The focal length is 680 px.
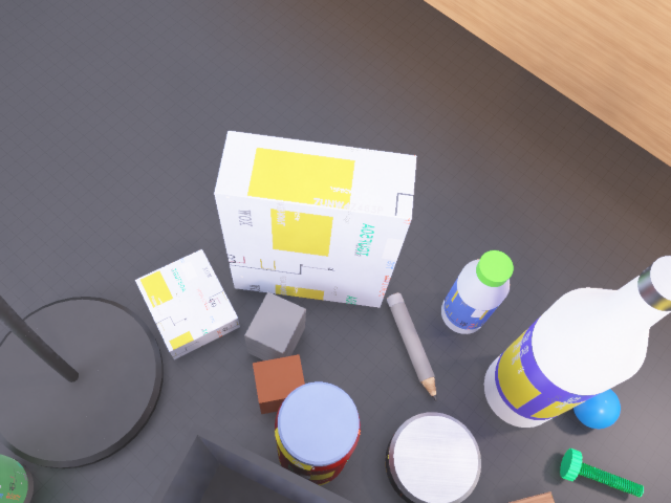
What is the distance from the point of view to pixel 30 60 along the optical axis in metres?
0.813

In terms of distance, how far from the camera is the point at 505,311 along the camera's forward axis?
2.357 feet

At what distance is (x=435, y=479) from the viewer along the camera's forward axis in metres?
0.612

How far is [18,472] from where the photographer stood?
0.594 m

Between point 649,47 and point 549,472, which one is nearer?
point 549,472

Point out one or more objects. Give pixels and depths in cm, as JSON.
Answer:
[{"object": "block", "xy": [275, 328], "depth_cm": 63.3}, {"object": "jar", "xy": [317, 431], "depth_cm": 50.9}, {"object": "can", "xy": [433, 460], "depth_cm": 61.8}, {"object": "marker", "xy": [412, 343], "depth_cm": 68.2}]

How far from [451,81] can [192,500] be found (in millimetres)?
558

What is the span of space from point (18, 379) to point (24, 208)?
0.194 metres

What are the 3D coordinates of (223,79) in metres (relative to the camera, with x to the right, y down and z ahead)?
(-0.134, -0.207, 0.818)

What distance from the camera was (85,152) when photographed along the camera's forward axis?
766 millimetres

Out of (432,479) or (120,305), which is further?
(120,305)

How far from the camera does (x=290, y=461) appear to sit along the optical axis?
518 mm

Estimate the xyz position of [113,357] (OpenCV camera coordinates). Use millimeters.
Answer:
(-213, 102, 656)

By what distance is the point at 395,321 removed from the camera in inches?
27.48

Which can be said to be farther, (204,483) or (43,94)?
(43,94)

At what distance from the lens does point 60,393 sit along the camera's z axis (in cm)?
64.0

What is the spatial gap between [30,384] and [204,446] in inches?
8.54

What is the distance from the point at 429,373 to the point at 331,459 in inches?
7.74
